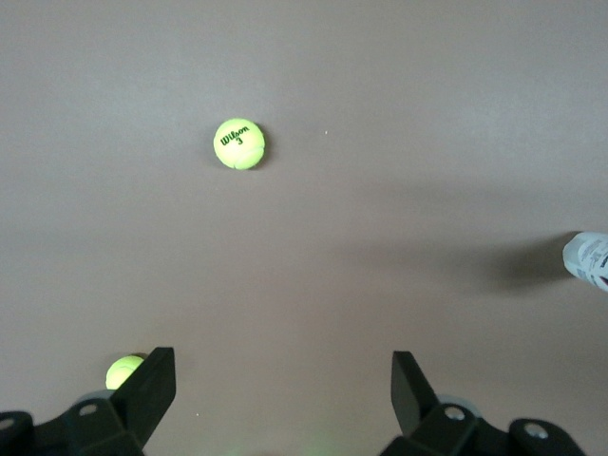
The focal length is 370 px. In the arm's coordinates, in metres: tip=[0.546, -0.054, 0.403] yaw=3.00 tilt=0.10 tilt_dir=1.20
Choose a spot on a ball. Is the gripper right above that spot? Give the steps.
Ball: at (239, 142)
Where the gripper would land: (306, 222)
Offset right in the picture ≈ -0.084 m
Offset up in the picture ≈ 0.117 m
Picture right, in the arm's axes = (cos(yaw), sin(yaw)) = (cos(3.00), sin(3.00)) = (-0.990, 0.141)
Picture up, in the arm's axes = (-sin(yaw), cos(yaw)) = (-0.141, -0.990)
Move = offset right · picture right + offset up · picture up = -0.084 · (-0.990, 0.141) + 0.117 · (-0.141, -0.990) = (0.067, -0.128) m
New position = tip + move = (0.546, -0.054) + (0.067, -0.128) = (0.613, -0.182) m
Length of the move = √(0.067² + (-0.128)²) = 0.144 m
Lined up (within 0.02 m)? 0.144 ≥ 0.02, so no
